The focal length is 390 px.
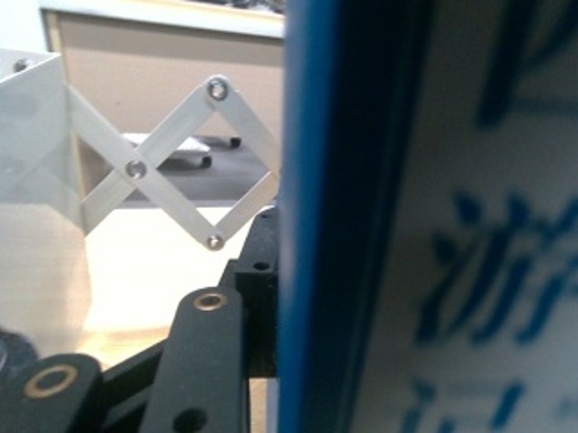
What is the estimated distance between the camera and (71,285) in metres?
0.213

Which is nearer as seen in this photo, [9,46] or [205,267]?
[205,267]

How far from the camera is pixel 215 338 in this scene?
6.8cm

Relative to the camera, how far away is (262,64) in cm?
134.5

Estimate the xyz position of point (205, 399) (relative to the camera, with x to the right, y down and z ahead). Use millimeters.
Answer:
(-12, 26, 56)

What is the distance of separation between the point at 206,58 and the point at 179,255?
113.9 centimetres

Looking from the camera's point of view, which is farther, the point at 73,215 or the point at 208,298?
the point at 73,215

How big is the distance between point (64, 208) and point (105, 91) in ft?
4.150

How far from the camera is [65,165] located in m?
0.191

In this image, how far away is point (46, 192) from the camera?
17.2 centimetres

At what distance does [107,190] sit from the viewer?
0.212 m

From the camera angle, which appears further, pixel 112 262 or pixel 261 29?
pixel 261 29

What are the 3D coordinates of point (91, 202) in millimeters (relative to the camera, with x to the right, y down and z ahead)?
(-105, -7, 214)

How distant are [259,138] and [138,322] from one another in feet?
0.458

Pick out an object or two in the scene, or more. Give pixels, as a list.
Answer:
- book (488, 224)

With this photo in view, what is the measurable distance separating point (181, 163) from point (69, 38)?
846 mm

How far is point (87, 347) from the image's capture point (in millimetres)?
232

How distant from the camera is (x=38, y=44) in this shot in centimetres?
116.2
